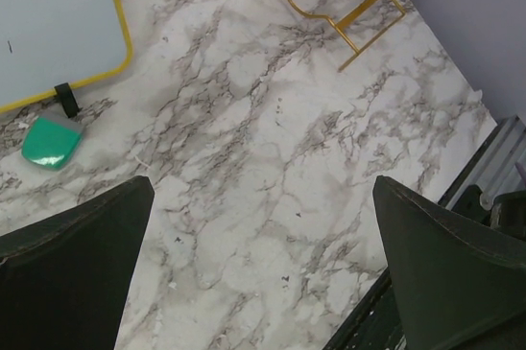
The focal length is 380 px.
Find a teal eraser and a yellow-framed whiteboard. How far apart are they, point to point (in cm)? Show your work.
Teal eraser: pixel (53, 137), depth ≈ 36.6 cm
Yellow-framed whiteboard: pixel (49, 27), depth ≈ 33.9 cm
Offset across the image ≈ 10.1 cm
Depth offset = 36.6 − 33.9 = 2.7 cm
Distance = √(offset across the image² + depth offset²) = √(10.1² + 2.7²) = 10.5 cm
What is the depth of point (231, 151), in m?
0.466
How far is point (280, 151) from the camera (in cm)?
49.6
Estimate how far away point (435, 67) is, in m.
0.683
